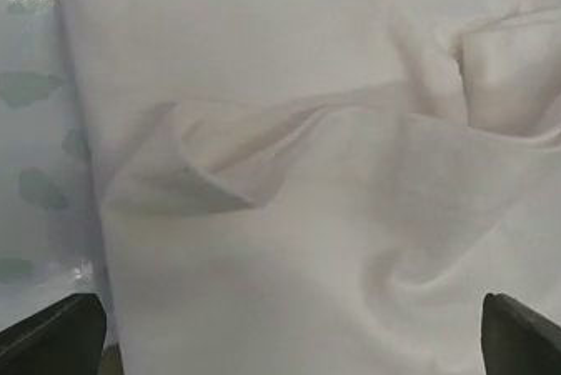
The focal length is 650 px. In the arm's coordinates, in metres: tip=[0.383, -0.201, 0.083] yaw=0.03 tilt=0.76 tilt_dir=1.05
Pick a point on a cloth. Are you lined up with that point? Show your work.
Cloth: pixel (368, 35)
Where the gripper would land if lowered vertically: (201, 232)
Gap right in the picture ≈ 0.061 m
Gap up in the picture ≈ 0.062 m
Picture right, in the arm's axes = (cos(yaw), sin(yaw)) = (cos(0.03), sin(0.03)) = (1.000, 0.030)
Picture up, in the arm's axes = (-sin(yaw), cos(yaw)) = (-0.030, 1.000)
Move = gap right × picture right + gap up × picture up = 0.061 × (1.000, 0.030) + 0.062 × (-0.030, 1.000) = (0.059, 0.064) m
New position = tip + move = (0.383, -0.201) + (0.059, 0.064) = (0.442, -0.137) m
Length of the move = √(0.059² + 0.064²) = 0.087 m
Lined up (within 0.02 m)? 0.087 ≥ 0.02, so no
